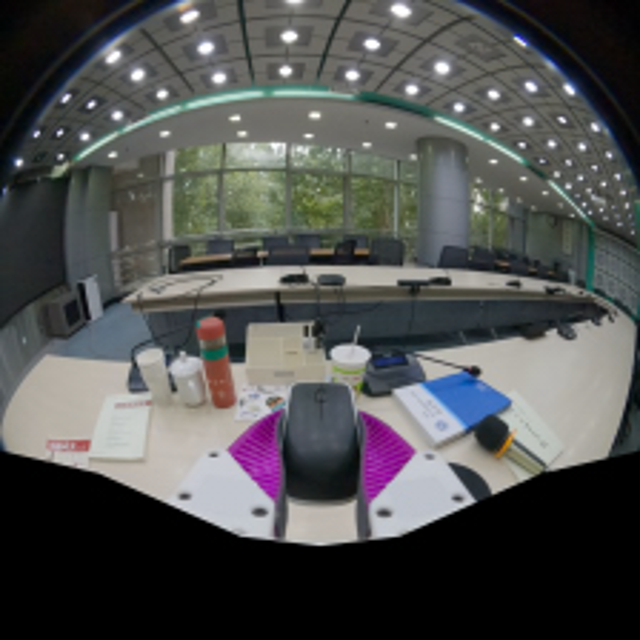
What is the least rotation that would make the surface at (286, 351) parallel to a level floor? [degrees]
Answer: 31 degrees
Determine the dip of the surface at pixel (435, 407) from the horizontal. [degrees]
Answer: 2 degrees
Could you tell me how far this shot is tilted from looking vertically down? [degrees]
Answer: 69 degrees
